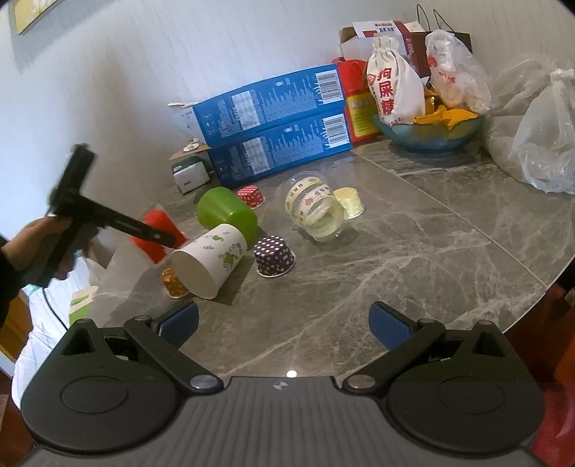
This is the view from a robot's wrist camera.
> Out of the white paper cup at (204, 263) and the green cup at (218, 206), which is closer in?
the white paper cup
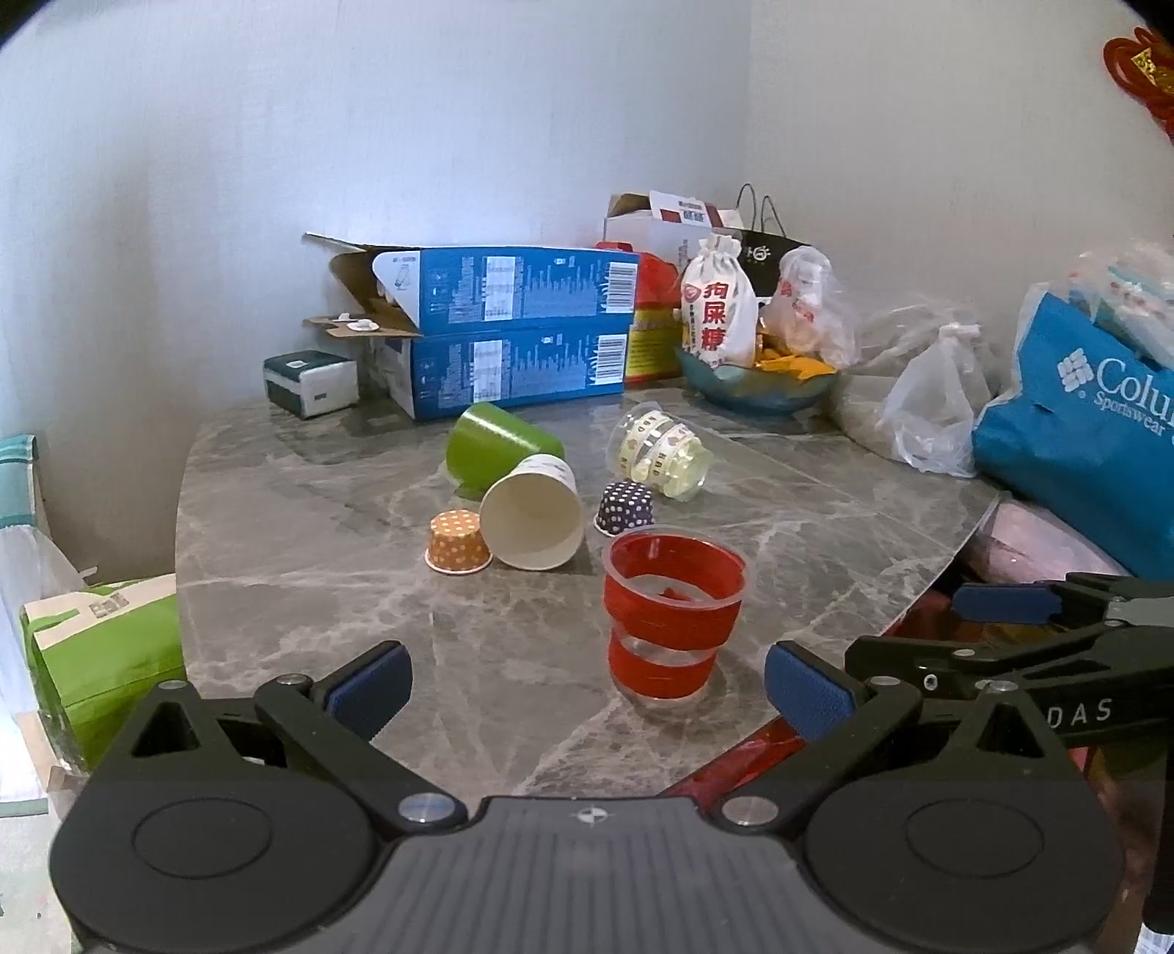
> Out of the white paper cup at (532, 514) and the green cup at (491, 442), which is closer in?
the white paper cup
